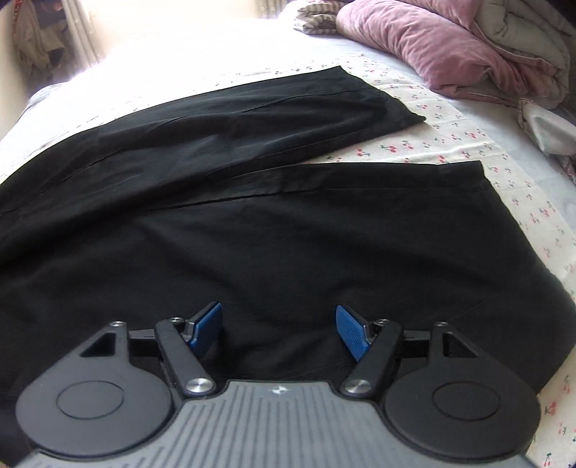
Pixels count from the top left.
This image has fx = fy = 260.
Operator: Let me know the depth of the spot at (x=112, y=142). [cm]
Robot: 29.6 centimetres
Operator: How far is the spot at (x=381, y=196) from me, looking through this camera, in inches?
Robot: 8.3 inches
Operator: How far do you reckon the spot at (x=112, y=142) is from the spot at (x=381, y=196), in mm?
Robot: 341 millimetres
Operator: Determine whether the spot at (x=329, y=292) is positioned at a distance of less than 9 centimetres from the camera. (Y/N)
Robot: N
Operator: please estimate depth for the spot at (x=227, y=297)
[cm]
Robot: 17.1 centimetres
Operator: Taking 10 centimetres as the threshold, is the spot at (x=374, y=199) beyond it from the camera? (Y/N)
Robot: Y
